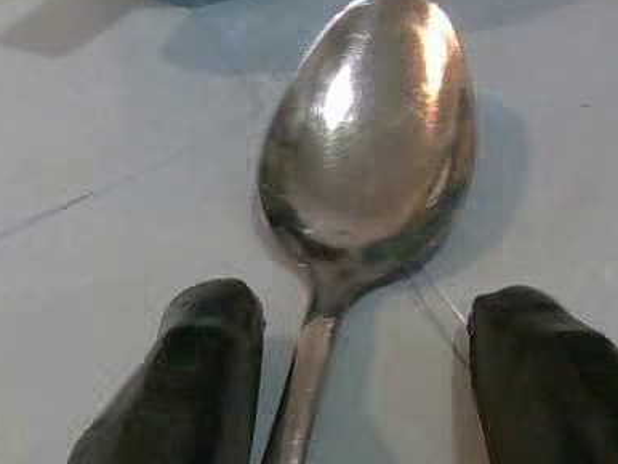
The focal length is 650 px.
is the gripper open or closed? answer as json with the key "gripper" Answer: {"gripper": "open"}
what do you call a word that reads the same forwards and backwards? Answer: a palindrome
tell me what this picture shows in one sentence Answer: a shiny metal spoon lies on a pale, scuffed surface between two dark gripper fingers, with a bit of something blue at the top edge.
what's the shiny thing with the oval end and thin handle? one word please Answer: spoon
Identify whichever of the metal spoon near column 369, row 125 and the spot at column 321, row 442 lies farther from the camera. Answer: the metal spoon near column 369, row 125
